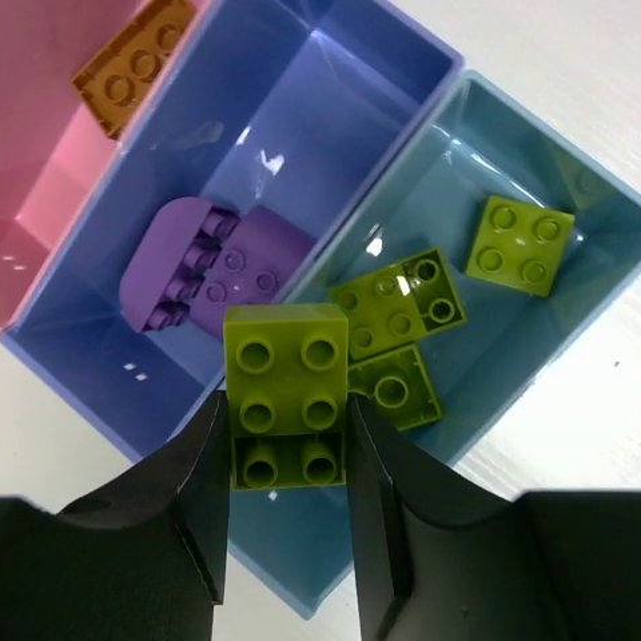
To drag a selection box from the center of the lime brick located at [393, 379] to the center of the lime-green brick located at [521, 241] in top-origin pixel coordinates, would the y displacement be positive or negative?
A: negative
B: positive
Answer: A
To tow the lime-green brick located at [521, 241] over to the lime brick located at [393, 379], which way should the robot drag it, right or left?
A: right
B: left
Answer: B
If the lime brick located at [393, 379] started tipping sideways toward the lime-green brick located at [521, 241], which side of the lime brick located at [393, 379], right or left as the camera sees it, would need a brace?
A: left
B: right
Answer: B
